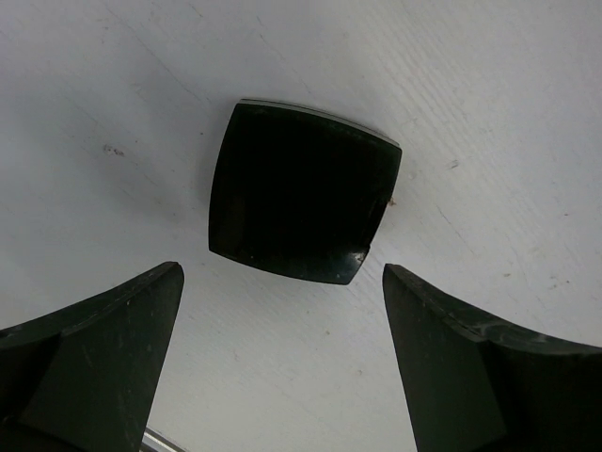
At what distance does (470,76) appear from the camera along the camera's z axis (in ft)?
0.450

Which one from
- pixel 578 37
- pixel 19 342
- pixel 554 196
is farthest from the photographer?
pixel 554 196

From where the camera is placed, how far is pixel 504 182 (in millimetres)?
155

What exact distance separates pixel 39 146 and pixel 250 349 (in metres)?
0.141

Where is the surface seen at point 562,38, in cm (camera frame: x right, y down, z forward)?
(9.5, -6.8, 13.0)

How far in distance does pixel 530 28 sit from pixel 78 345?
17.0cm

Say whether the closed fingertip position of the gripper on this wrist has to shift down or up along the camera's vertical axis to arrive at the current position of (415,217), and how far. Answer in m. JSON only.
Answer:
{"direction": "up", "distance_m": 0.022}

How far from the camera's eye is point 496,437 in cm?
7.0

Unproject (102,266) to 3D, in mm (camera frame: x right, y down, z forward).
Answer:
(-95, 19, 183)

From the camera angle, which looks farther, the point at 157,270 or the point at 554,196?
the point at 554,196

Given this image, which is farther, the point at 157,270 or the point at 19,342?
the point at 157,270

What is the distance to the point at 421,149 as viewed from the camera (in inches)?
5.90

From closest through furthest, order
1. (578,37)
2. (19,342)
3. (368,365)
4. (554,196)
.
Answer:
(19,342)
(578,37)
(554,196)
(368,365)

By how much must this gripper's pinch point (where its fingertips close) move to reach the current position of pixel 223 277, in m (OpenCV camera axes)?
(-0.029, 0.007, 0.033)

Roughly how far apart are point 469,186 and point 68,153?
6.78 inches

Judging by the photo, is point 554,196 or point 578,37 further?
point 554,196

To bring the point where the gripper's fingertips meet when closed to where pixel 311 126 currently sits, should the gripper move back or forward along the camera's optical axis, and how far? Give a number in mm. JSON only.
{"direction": "back", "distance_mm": 19}

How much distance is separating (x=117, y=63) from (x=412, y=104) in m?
0.114

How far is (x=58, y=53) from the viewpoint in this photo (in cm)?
13.9

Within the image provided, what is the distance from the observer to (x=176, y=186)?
161 mm

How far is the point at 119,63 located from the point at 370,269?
0.449ft

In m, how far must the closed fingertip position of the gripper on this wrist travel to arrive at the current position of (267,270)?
0.009

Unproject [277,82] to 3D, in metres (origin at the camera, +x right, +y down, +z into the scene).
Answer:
(-0.006, -0.056, 0.140)

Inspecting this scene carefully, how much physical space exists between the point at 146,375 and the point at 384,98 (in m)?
0.129

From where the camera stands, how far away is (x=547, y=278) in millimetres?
175

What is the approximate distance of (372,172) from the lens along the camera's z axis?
136mm

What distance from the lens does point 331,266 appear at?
0.506ft
